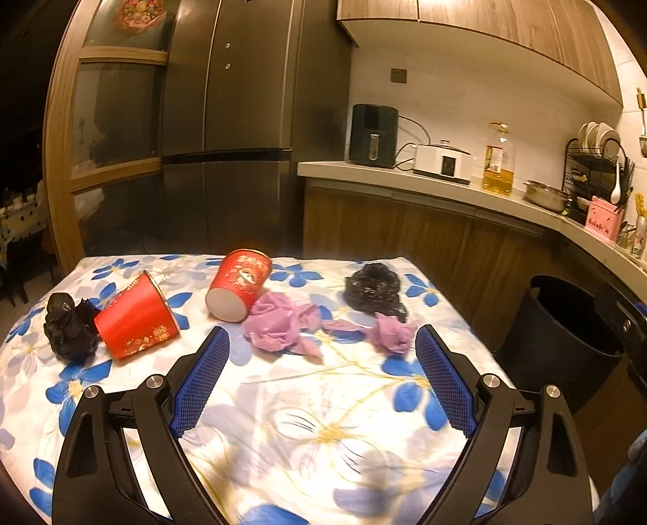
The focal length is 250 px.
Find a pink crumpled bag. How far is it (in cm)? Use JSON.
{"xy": [278, 324], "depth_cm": 24.9}
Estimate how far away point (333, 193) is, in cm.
87.0
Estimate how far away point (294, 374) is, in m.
0.219
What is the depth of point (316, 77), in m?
0.791
